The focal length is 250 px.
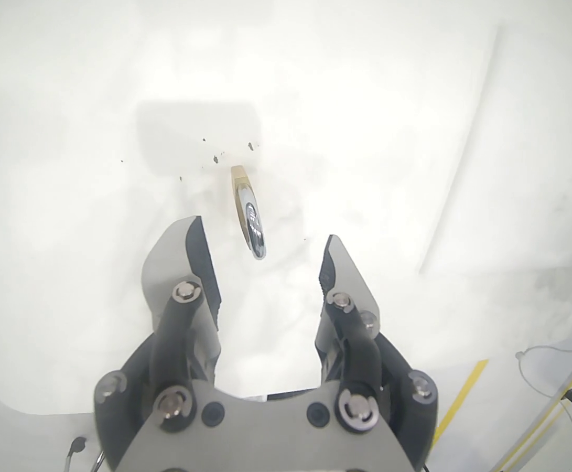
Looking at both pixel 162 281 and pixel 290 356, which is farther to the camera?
pixel 290 356

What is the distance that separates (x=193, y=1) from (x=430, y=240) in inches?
9.34

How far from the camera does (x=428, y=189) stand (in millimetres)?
202

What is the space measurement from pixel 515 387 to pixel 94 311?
9.387ft

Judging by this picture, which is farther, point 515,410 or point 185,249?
point 515,410

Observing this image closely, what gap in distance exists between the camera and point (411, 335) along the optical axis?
11.04 inches

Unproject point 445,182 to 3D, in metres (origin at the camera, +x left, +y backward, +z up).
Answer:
(-0.127, -0.203, 0.042)

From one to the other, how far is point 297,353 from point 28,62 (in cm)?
28.8

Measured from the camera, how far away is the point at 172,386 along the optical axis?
0.062 meters

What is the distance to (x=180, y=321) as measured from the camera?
0.257 ft

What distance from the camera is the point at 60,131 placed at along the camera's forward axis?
127 millimetres

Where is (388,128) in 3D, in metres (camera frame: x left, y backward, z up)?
(-0.070, -0.174, 0.073)

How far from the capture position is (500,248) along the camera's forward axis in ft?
0.829

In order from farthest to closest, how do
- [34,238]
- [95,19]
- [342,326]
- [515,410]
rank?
[515,410]
[34,238]
[95,19]
[342,326]

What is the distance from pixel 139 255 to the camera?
0.167m

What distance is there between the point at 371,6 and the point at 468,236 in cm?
20.0

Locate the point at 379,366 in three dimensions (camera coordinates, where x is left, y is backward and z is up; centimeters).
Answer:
(-2.8, -7.3, -3.8)

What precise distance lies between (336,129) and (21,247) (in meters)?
0.220

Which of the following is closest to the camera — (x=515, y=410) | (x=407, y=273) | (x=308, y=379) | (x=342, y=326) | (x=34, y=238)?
(x=342, y=326)

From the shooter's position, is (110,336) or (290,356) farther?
(290,356)

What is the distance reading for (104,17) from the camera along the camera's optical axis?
113 mm

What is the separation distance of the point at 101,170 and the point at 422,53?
0.211 meters

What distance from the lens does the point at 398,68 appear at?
15.9 centimetres
